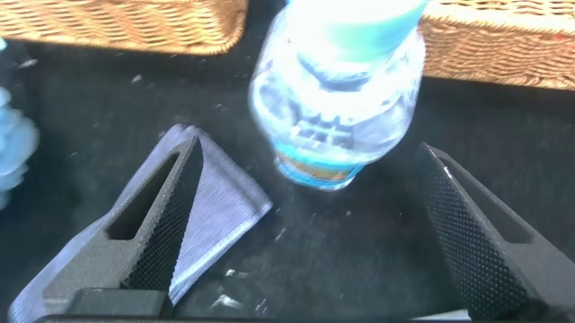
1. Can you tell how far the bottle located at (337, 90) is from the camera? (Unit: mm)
91
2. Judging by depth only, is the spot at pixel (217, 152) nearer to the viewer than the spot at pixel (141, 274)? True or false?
False.
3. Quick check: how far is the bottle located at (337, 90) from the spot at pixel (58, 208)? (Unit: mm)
246
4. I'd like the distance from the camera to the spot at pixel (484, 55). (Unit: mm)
200
